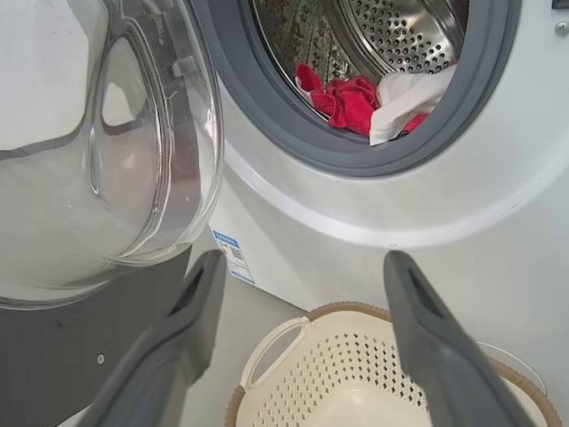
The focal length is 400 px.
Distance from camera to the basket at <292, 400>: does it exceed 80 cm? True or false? False
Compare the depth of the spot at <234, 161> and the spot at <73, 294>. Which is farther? The spot at <234, 161>
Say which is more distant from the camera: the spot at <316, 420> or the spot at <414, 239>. The spot at <316, 420>
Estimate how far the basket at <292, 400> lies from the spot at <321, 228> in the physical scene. 21.9 cm
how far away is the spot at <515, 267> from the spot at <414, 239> 9.8 cm
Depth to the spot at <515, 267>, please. 34.7 cm
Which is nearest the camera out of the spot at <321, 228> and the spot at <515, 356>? The spot at <515, 356>
